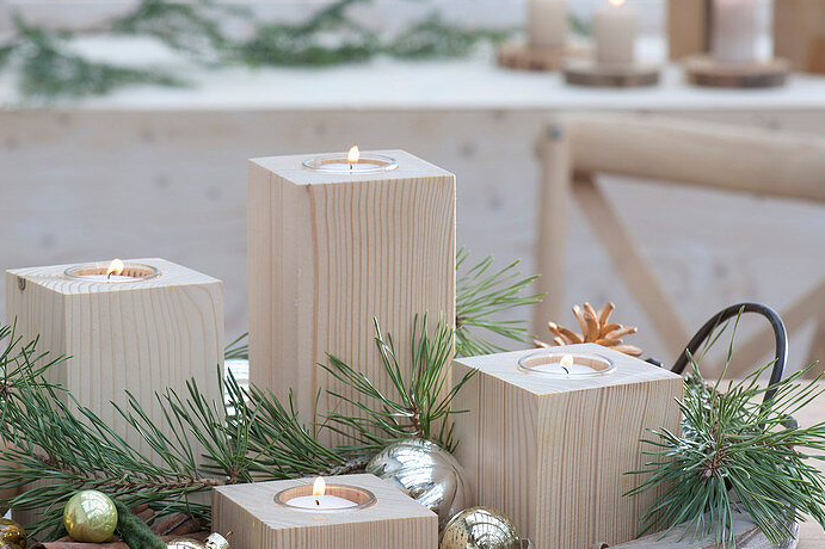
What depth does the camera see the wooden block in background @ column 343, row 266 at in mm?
1057
